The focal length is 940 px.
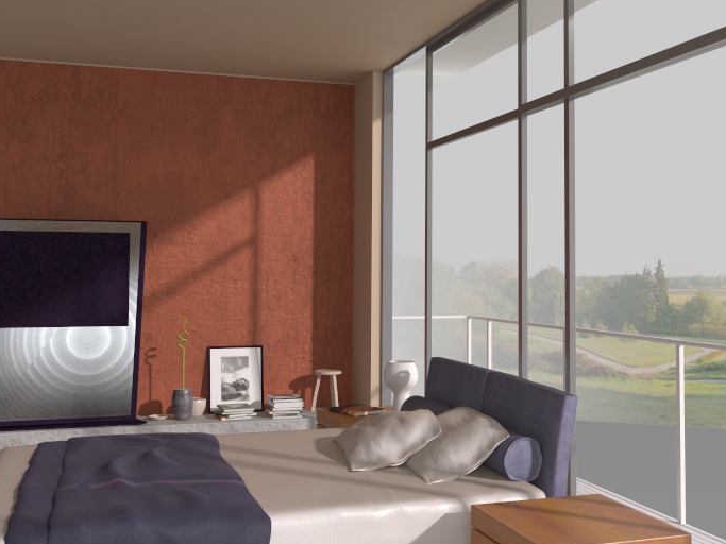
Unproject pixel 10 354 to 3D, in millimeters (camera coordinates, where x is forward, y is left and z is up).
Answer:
(7285, 2621, -607)

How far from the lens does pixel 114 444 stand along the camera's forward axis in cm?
484

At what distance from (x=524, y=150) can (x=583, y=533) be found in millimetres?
2642

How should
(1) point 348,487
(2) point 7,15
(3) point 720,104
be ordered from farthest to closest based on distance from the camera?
1. (3) point 720,104
2. (2) point 7,15
3. (1) point 348,487

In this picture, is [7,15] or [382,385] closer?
[7,15]

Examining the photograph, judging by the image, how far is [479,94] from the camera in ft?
82.3

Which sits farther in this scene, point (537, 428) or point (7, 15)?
point (7, 15)

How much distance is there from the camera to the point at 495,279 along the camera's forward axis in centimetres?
2491

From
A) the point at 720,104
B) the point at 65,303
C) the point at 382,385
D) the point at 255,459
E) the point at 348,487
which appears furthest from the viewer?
the point at 720,104

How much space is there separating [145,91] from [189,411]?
105 inches

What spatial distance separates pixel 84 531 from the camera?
3.36 meters

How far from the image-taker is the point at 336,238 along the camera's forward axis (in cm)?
843

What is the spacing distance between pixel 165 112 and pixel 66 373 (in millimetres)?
2283

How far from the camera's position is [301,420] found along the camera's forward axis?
7756mm

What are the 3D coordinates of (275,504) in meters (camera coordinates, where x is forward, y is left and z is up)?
(3.70, 0.33, -0.89)

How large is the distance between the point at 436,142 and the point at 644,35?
1849 cm

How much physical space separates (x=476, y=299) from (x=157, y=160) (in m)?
17.8

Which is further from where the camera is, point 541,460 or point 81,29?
point 81,29

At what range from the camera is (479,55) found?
7.30 m

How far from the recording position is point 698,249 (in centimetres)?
2280

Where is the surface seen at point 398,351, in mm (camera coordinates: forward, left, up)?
(26033, -973, -2167)

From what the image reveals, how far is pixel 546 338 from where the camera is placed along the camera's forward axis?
24.4 metres

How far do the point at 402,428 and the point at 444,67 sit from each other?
13.6 feet
